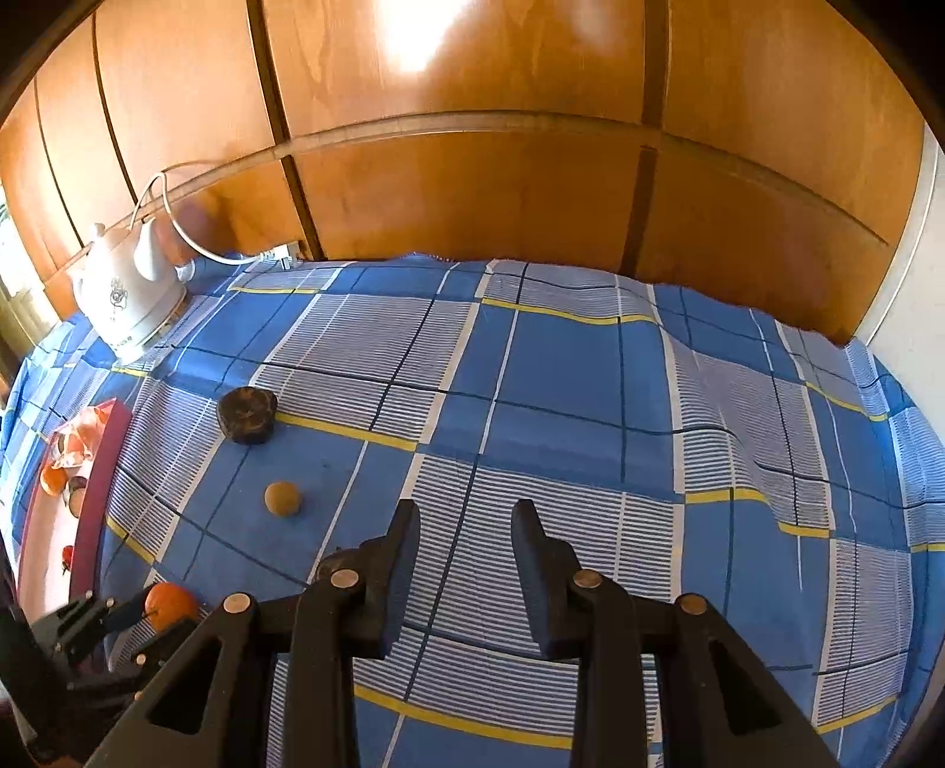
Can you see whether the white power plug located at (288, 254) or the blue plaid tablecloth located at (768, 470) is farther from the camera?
the white power plug

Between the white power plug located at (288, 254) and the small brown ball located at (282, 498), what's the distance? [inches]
13.3 inches

